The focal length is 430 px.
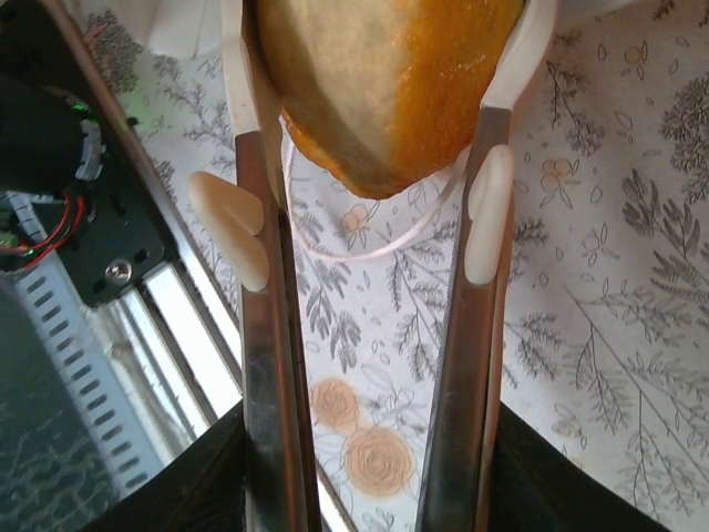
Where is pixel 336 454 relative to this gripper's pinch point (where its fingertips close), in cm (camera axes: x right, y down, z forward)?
(-1.4, 7.4, 15.1)

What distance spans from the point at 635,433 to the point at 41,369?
35.7 cm

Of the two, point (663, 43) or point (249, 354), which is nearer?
point (249, 354)

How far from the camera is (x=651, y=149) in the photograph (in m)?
0.21

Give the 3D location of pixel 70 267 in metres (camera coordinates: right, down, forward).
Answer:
(-0.180, -0.002, 0.270)

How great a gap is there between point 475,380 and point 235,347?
20.8 cm

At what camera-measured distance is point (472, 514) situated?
0.235ft

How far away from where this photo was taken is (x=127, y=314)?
0.27 metres

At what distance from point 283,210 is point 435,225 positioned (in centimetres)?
15.2

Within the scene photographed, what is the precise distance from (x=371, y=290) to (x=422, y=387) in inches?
2.34

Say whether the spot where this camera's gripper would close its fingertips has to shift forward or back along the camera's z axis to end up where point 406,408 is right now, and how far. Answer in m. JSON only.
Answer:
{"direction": "forward", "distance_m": 0.142}

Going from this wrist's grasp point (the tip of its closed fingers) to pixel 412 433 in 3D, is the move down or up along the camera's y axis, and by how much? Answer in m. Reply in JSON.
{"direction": "down", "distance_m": 0.058}

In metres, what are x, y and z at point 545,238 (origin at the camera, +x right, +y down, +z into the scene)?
(0.097, -0.016, 0.221)

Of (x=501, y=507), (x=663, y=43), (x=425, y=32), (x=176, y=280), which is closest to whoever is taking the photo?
(x=501, y=507)

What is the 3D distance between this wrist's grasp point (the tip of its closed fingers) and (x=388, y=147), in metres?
0.07

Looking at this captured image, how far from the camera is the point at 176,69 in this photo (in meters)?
0.26

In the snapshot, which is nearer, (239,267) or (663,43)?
(239,267)

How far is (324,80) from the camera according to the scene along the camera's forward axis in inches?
4.42

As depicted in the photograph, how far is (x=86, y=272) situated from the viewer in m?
0.27

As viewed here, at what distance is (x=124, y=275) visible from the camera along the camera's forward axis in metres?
0.26

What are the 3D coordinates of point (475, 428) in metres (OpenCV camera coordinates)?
(0.020, 0.027, 0.073)

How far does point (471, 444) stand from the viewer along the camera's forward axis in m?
0.07

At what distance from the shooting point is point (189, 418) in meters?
0.26

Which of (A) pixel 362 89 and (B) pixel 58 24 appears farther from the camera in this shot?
(B) pixel 58 24

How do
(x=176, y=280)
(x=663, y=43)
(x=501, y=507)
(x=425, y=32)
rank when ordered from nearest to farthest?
1. (x=501, y=507)
2. (x=425, y=32)
3. (x=663, y=43)
4. (x=176, y=280)

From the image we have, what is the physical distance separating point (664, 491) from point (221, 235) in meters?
0.25

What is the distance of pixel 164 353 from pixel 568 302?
0.769 feet
